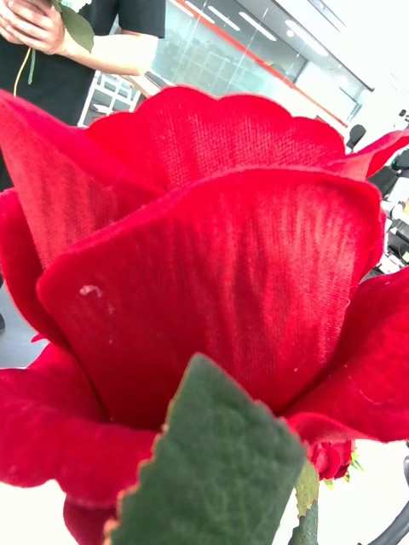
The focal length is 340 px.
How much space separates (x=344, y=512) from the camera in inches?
21.96

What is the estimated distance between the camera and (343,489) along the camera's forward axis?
0.594 m

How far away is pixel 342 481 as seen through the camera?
0.608 meters

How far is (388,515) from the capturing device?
1.956 feet

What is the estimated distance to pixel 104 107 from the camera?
4.960 m

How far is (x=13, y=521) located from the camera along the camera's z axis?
13.63 inches

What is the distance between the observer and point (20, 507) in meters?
0.358

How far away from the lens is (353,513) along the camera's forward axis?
56.3 cm
